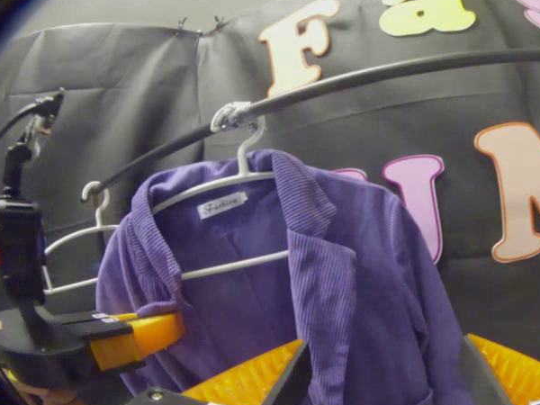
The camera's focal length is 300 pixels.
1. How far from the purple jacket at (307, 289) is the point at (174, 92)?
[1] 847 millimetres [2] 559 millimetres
[1]
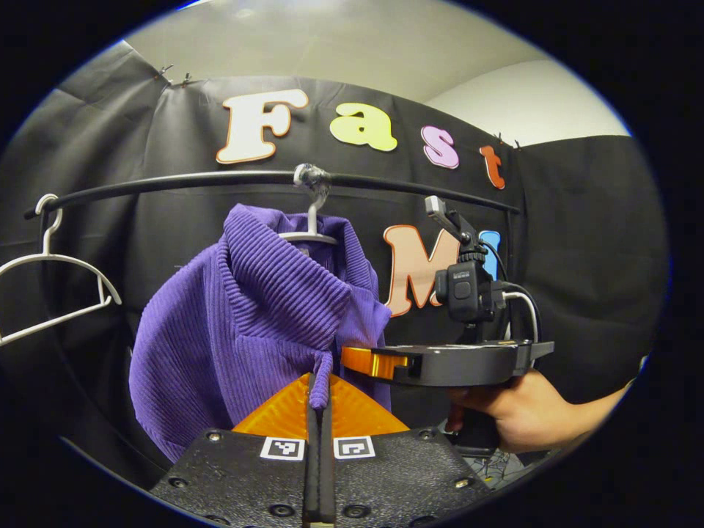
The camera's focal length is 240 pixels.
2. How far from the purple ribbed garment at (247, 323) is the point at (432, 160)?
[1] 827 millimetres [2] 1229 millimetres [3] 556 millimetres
[1]
